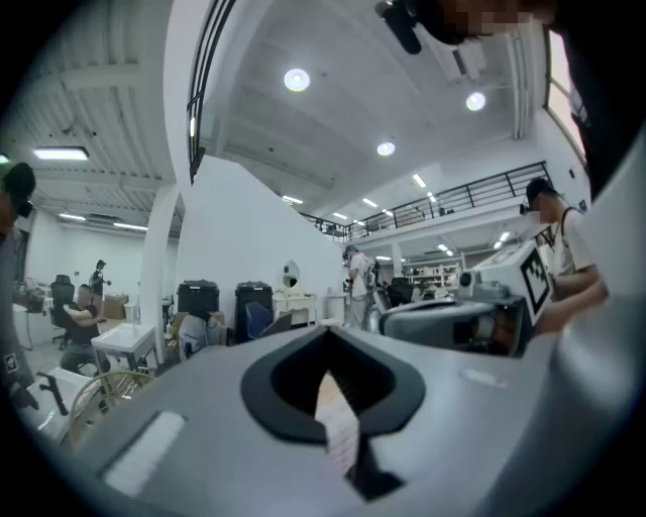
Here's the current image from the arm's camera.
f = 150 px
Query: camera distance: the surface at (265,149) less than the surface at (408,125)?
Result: No.
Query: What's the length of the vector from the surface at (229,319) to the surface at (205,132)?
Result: 18.8 ft.
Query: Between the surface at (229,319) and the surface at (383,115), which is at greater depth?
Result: The surface at (383,115).
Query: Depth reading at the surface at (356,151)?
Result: 15.8 ft.
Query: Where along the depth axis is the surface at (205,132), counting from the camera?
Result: 11.4 ft.
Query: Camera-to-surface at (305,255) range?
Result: 12.1 ft.
